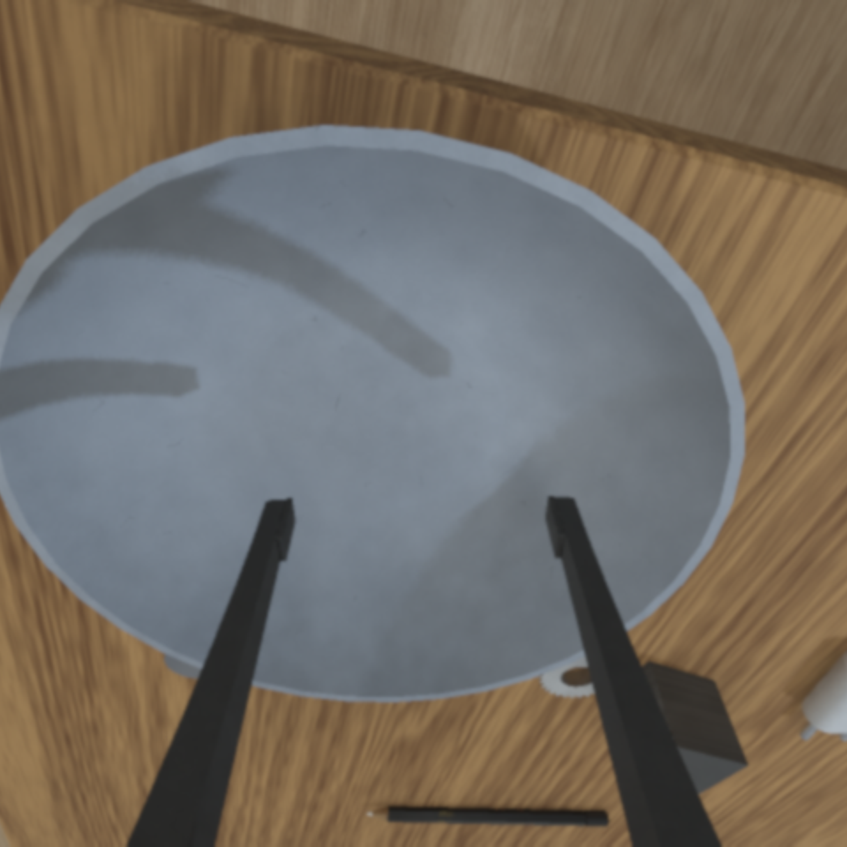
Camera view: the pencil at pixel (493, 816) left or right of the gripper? The answer is right.
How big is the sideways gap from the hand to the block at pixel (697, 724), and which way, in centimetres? Just about 11.0 cm right.
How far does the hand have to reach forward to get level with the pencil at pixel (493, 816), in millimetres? 51 mm more.
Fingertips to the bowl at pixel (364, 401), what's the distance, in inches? About 1.5 in.
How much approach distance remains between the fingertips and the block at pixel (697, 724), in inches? Roughly 0.9 in.
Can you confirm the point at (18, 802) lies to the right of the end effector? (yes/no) no
